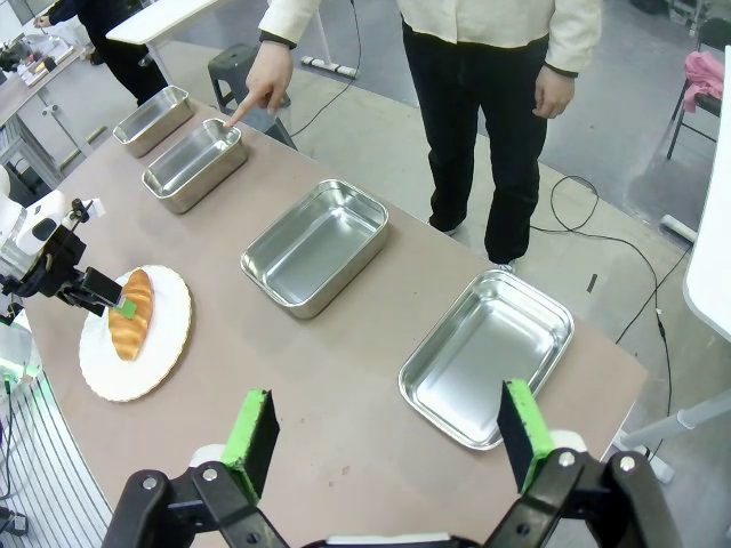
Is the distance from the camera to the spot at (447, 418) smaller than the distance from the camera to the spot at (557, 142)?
yes
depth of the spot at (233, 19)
3.18 m
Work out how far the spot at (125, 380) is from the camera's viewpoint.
0.51 m
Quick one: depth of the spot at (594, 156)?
1.72 m
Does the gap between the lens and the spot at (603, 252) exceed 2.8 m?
no
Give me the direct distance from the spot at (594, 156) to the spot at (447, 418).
1.81 m
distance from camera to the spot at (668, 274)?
1.36 m
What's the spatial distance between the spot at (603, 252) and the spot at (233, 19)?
3.64 m
